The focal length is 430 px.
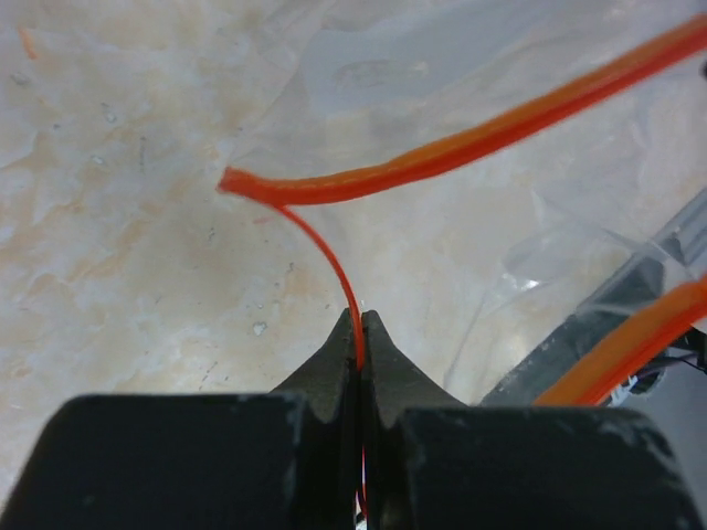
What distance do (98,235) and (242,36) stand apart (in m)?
0.14

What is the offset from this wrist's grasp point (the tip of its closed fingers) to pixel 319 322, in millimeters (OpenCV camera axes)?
(-27, 19, 142)

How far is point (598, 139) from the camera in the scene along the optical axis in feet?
1.36

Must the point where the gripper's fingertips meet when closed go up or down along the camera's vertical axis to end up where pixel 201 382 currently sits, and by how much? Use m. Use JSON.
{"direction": "down", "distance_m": 0.051}

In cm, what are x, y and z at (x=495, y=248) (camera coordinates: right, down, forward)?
(11.4, -1.4, 36.2)

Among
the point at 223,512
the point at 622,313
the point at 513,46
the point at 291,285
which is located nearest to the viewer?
the point at 223,512

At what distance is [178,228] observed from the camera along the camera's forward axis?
0.805 feet

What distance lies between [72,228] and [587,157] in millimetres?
421

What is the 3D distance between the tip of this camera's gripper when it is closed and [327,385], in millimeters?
65

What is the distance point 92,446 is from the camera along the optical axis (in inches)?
1.29

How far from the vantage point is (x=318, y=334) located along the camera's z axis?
0.957ft

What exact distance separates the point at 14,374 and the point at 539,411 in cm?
26.4

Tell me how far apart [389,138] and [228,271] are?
0.490 feet

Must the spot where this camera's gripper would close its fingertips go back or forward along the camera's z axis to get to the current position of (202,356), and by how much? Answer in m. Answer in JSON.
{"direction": "forward", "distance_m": 0.108}

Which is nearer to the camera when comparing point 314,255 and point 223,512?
point 223,512

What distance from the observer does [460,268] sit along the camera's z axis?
345 mm

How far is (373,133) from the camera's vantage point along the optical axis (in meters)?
0.31

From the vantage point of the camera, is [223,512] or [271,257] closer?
[223,512]

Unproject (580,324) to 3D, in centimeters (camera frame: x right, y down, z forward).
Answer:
(21.8, 5.8, 42.3)

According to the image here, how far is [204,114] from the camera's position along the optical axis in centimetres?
24.7

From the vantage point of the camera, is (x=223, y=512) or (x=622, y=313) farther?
(x=622, y=313)

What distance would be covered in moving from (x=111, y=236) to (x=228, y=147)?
0.08 meters

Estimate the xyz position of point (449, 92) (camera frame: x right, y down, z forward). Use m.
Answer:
(0.070, -0.135, 0.335)

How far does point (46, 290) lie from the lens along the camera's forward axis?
218 mm

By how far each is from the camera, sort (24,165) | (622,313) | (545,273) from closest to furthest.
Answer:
(24,165) → (545,273) → (622,313)

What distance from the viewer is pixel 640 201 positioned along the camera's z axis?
1.496ft

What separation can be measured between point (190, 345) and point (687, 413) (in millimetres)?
601
